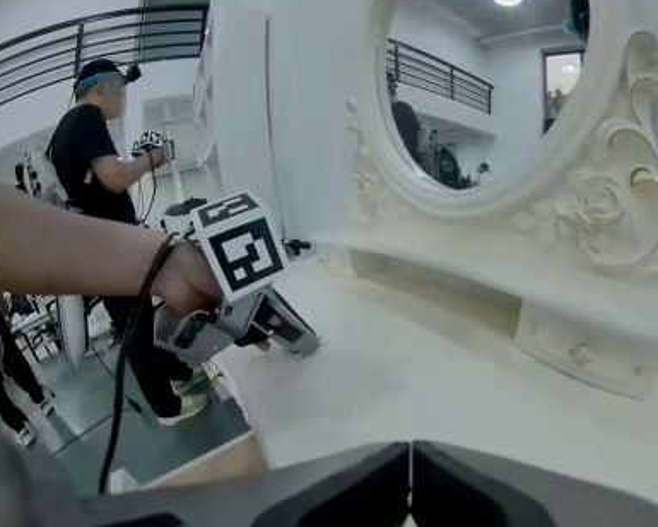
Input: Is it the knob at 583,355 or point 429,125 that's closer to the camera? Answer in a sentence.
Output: Comparing the knob at 583,355 and point 429,125, the smaller distance from the camera belongs to the knob at 583,355.
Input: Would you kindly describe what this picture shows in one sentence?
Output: A hand holds a gripper device with a black-and-white marker cube over a white dressing table with an ornate oval mirror, while a person in dark clothes stands in the background.
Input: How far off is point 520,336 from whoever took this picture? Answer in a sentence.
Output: Point 520,336 is at a depth of 24.5 cm.
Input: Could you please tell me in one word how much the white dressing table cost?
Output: Unknown
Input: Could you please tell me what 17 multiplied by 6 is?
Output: 17 multiplied by 6 is 102.
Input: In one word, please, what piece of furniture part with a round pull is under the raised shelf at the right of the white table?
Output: Drawer
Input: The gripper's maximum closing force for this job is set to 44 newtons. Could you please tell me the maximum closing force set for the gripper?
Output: The maximum closing force is set to 44 newtons.
